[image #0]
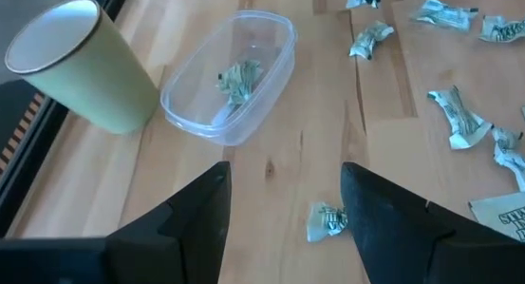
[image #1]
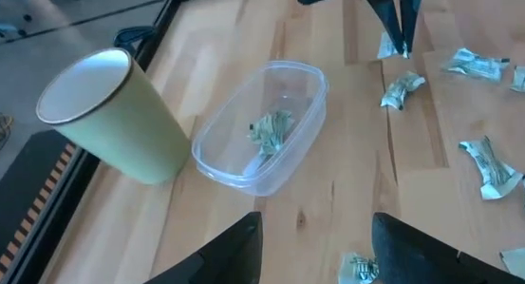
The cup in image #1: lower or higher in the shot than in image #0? lower
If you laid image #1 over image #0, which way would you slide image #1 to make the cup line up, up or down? up
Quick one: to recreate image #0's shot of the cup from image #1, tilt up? no
